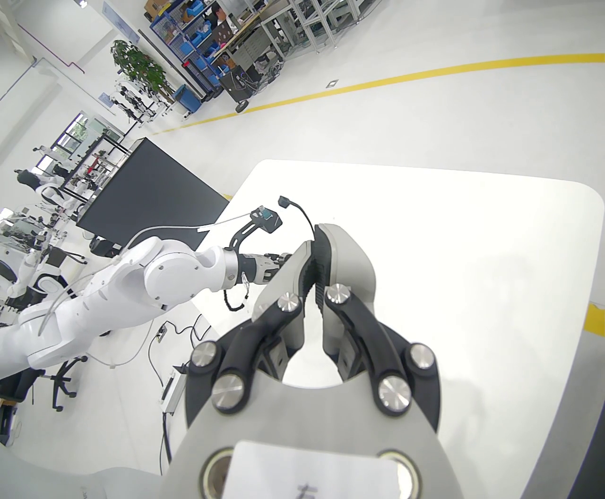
What's the camera's distance to pixel x=311, y=144? (Unit: m) -> Pixel x=311, y=144 sits about 2.26 m away.
Along the camera's depth axis, how much farther is pixel x=253, y=93 than pixel x=537, y=131? (Unit: m) -> Approximately 3.15 m.
Which has the larger depth value, pixel x=387, y=94 or pixel x=265, y=48? -> Probably pixel x=265, y=48.
Camera-to-pixel x=106, y=437 range? (Unit: m) -> Roughly 1.67 m.
Camera-to-pixel x=495, y=33 range? (Unit: m) -> Estimated at 1.65 m.
How far is pixel x=265, y=48 away from pixel x=311, y=144? (Unit: m) -> I get 3.49 m.
